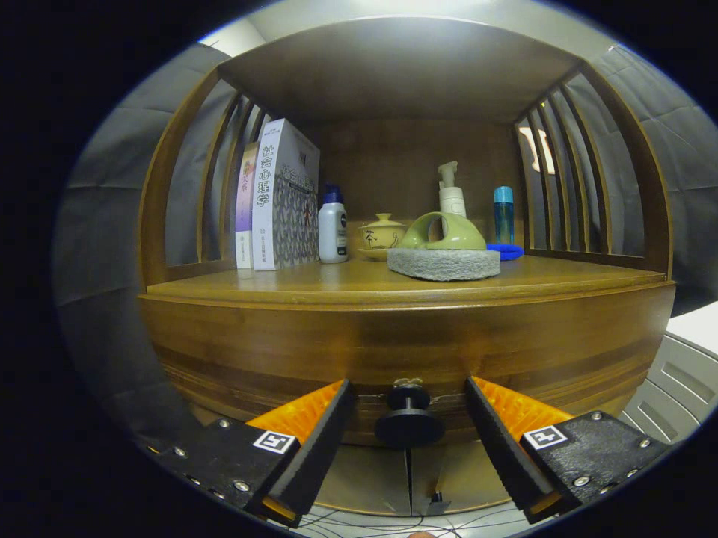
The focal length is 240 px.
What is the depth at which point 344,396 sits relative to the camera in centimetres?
12.4

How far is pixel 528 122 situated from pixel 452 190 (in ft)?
0.87

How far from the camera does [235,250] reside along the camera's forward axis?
1.152 ft

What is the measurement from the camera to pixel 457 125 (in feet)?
1.40

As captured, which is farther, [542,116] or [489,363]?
[542,116]

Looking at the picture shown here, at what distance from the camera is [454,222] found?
18.4 centimetres

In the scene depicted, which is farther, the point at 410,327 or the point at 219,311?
the point at 219,311

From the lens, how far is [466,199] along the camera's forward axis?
0.45 m

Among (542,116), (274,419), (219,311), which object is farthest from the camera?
(542,116)

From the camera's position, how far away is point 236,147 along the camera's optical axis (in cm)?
31.7

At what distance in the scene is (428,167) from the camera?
0.45 metres

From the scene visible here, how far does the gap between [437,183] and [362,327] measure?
1.387ft

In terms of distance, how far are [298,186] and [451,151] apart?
0.33 metres

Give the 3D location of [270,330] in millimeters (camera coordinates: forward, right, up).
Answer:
(150, -60, -45)

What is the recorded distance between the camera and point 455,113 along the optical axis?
0.40 meters

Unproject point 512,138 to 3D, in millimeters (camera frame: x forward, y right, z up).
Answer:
(403, 331, 356)
